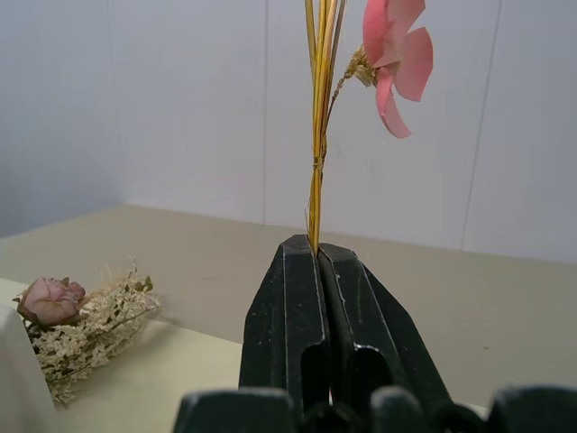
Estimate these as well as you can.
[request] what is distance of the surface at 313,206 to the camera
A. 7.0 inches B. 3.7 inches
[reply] B.
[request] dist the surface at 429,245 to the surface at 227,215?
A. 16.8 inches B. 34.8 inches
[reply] A.
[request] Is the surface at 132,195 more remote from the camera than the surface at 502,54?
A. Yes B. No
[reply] A.
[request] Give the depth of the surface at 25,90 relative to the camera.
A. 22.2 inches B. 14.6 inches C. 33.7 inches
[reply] C.
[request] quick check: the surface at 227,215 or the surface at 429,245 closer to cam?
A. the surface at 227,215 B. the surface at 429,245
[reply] B.
